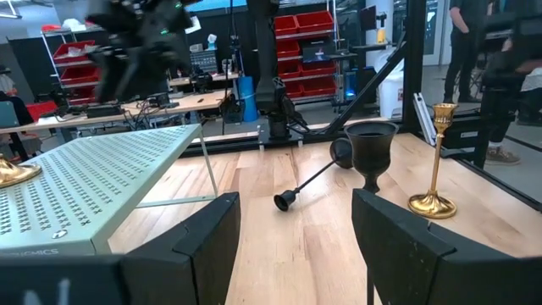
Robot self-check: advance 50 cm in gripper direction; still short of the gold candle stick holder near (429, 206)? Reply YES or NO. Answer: NO
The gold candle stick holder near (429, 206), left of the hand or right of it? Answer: Right for the gold candle stick holder near (429, 206).
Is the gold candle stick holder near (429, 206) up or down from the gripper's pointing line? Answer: Shift down.
